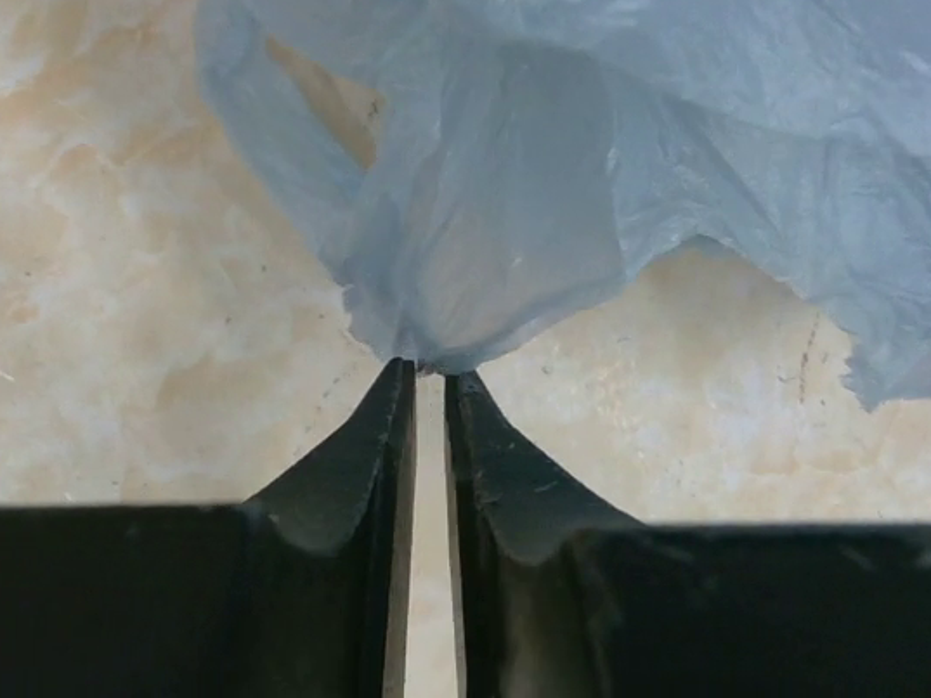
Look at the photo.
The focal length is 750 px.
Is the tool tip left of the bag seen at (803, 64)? yes
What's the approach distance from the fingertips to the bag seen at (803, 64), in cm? 6.3
